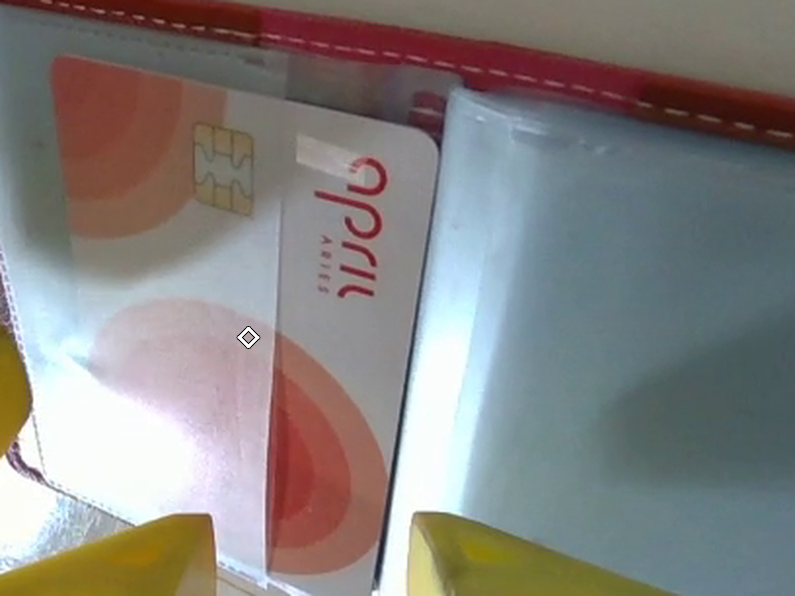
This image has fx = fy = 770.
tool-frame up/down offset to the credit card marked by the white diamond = up: 1.5 centimeters
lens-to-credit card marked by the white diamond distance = 11.0 centimeters
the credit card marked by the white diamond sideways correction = left: 0.9 centimeters
